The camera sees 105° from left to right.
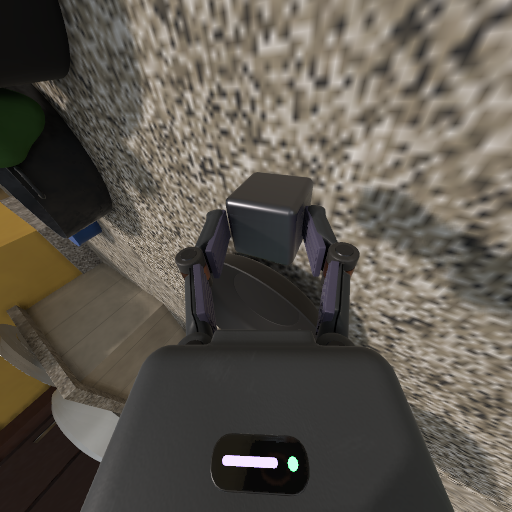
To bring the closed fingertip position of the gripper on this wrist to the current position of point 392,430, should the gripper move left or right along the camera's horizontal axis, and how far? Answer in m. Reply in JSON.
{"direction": "right", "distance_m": 0.022}

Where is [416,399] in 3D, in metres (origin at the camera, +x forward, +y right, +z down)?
(0.462, 0.380, 0.340)

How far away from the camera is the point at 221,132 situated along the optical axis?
0.973ft

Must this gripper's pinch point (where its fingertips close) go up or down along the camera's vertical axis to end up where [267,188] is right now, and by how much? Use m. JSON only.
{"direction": "up", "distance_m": 0.029}

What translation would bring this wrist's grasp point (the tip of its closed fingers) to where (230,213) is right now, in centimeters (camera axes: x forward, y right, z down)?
(-0.3, -2.4, -1.2)

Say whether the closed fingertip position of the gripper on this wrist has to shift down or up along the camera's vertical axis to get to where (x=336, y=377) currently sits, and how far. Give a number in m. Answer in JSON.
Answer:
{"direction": "down", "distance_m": 0.046}

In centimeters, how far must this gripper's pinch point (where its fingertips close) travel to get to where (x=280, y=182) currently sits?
3.7

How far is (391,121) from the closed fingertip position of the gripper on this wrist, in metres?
0.18

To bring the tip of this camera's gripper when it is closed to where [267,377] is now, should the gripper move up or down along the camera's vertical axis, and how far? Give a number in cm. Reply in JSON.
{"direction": "down", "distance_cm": 4.7}

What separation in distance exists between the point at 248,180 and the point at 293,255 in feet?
0.21

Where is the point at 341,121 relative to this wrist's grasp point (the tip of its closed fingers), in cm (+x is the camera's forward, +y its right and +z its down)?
(7.4, 8.5, -12.8)

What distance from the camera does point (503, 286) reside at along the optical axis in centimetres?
22.3

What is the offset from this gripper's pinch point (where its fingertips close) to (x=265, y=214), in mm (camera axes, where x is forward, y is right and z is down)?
(-15, 0, -9)

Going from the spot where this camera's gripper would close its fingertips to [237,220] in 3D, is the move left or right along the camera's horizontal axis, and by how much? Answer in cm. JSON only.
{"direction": "left", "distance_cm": 1.9}

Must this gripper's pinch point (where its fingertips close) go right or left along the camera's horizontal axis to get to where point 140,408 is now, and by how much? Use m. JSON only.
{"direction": "left", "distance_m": 0.034}

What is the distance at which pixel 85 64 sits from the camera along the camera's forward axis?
36.2cm

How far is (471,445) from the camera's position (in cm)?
45.8

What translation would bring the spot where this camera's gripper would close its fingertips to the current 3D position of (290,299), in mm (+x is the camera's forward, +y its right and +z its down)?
(195, 52, 90)

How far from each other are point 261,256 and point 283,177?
6.0 cm

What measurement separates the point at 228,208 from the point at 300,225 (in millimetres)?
50
